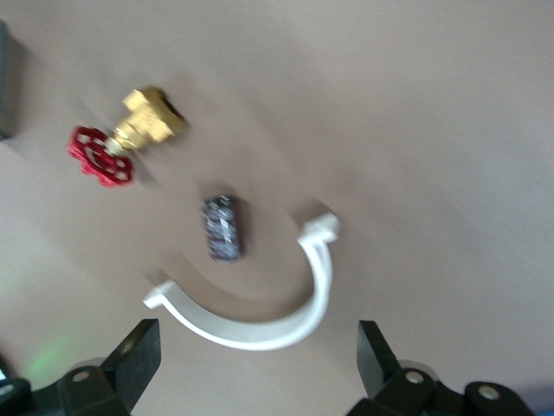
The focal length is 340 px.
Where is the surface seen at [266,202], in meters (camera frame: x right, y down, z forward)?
(-0.011, -0.007, 0.263)

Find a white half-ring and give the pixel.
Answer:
[279, 334]

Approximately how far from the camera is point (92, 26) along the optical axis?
0.231m

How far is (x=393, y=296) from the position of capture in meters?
0.277

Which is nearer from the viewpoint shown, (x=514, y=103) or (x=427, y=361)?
(x=514, y=103)

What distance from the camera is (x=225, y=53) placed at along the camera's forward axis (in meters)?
0.219

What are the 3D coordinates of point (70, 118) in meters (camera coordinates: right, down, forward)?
(-0.169, -0.076, 0.269)

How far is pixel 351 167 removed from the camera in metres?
0.235

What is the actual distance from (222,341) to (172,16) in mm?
267

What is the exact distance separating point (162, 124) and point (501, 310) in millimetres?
290

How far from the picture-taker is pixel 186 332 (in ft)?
1.182

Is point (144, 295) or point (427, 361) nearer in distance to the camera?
point (427, 361)

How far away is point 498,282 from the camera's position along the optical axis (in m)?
0.250

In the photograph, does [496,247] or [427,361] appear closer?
[496,247]

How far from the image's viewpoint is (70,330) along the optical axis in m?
0.410

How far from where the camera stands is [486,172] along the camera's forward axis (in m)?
0.216

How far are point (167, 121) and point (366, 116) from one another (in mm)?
135

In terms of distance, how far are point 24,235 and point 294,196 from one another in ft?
0.969
